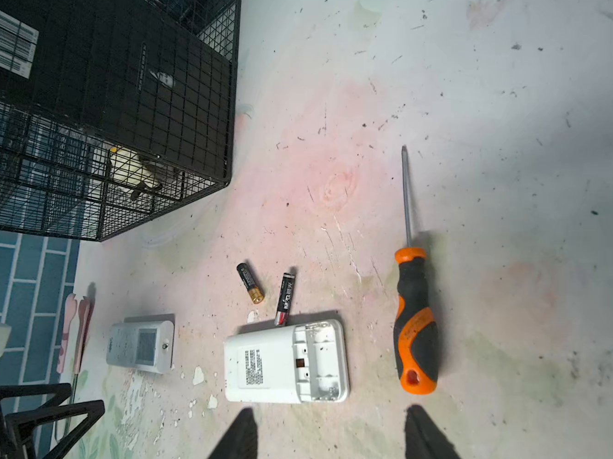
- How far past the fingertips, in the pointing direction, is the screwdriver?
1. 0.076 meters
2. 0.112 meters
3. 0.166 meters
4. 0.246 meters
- 1
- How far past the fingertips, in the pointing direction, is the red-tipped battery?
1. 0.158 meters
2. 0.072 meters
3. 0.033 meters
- 1
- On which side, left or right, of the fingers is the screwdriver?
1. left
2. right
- 2
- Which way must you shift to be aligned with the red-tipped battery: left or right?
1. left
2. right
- 1
